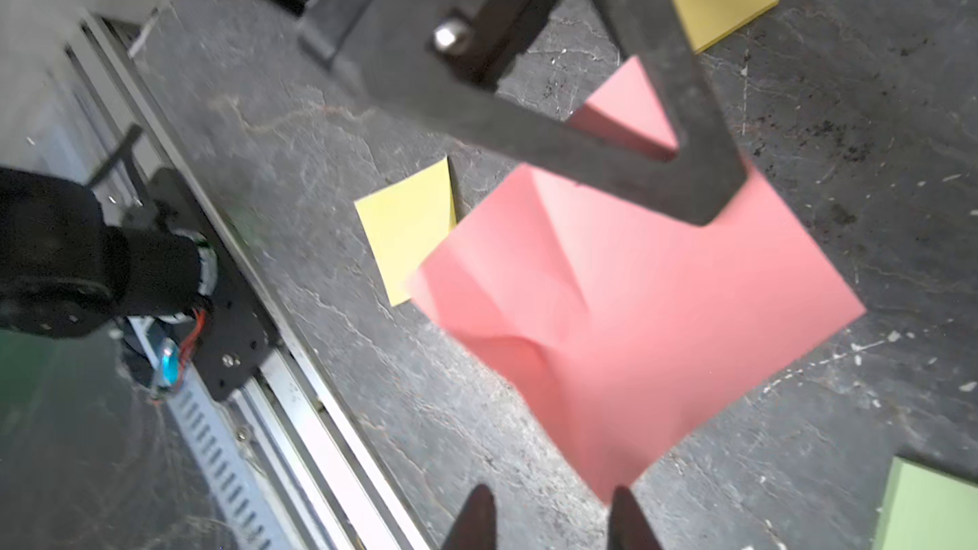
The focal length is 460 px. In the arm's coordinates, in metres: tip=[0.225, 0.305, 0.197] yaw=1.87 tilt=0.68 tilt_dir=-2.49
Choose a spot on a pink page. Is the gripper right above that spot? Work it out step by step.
Pink page: pixel (633, 315)
Going straight down, the gripper lands at: (579, 479)
Offset right in the image ≈ 0.014 m
Offset up in the image ≈ 0.038 m
Image right, in the arm's axes = (cos(yaw), sin(yaw)) = (cos(1.87), sin(1.87)) = (-0.295, 0.956)
Image up, in the arm's axes = (-sin(yaw), cos(yaw)) = (-0.956, -0.295)
Move = offset right × image right + offset up × image up = 0.014 × (-0.295, 0.956) + 0.038 × (-0.956, -0.295) = (-0.040, 0.002) m
New position = tip + move = (0.225, 0.305) + (-0.040, 0.002) = (0.185, 0.307) m
Distance to move = √((-0.040)² + 0.002²) = 0.040 m
Lined up (within 0.02 m)? 0.040 ≥ 0.02, so no
